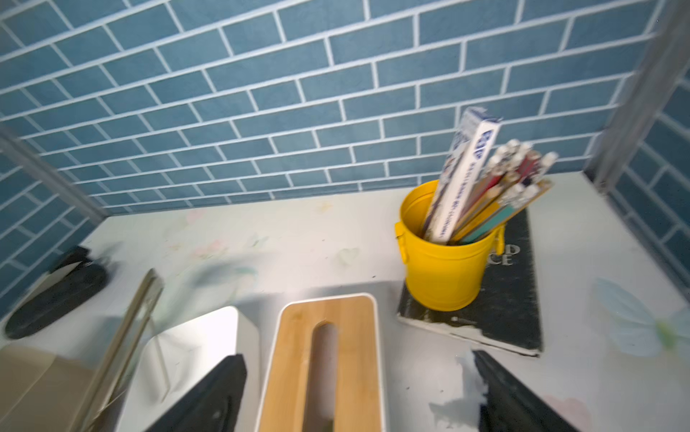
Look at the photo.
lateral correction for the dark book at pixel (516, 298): Right.
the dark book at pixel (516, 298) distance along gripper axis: 156 millimetres.
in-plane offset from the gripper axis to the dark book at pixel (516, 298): 194 millimetres to the right, 112 millimetres down.
